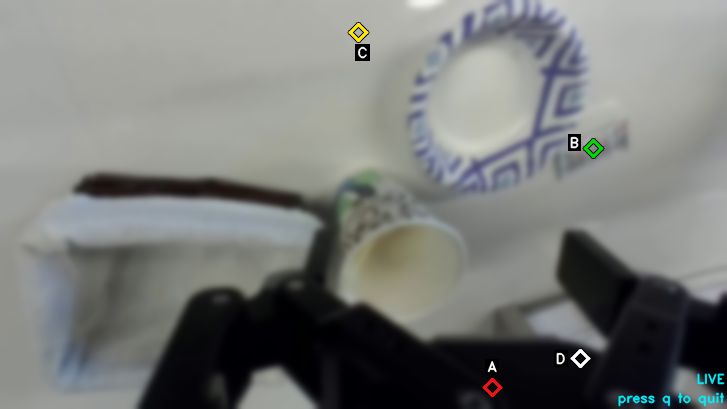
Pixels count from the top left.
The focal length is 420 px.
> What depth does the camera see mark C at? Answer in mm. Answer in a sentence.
Mark C has a depth from the camera of 304 mm.
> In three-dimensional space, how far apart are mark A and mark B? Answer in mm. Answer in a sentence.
The Euclidean distance from mark A to mark B measures 388 mm.
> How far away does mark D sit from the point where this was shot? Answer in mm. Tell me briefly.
The camera is separated from mark D by 91 mm.
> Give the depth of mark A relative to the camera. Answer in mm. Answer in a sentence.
In camera coordinates, mark A has a depth of 78 mm.
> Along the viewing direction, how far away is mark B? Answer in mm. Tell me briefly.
The depth at mark B is 402 mm.
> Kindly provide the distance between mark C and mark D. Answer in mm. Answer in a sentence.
The actual distance between mark C and mark D is close to 272 mm.
